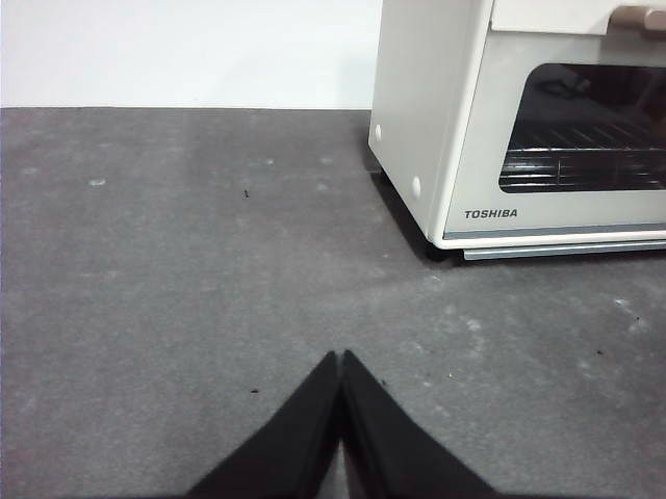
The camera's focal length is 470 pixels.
My fingers vs the toaster oven at pixel <518, 120>: how far apart, left to right in mm?

113 mm to the right, roughly.

how far forward must the claw go to be level with the toaster oven at pixel <518, 120>
[mm]

209 mm in the pointing direction.

